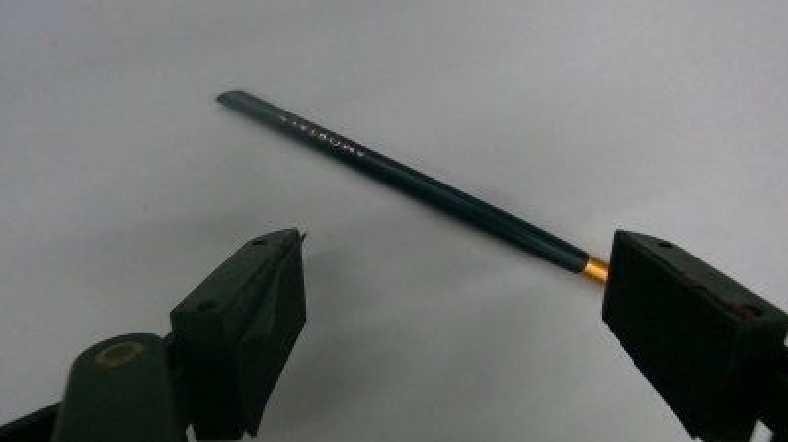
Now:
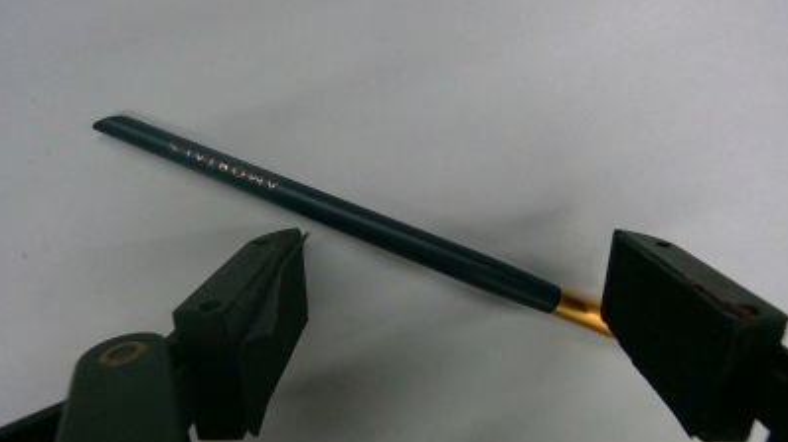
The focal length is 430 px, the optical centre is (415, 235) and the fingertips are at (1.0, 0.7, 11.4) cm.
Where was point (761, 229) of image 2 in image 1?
[743, 212]
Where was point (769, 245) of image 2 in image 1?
[749, 226]
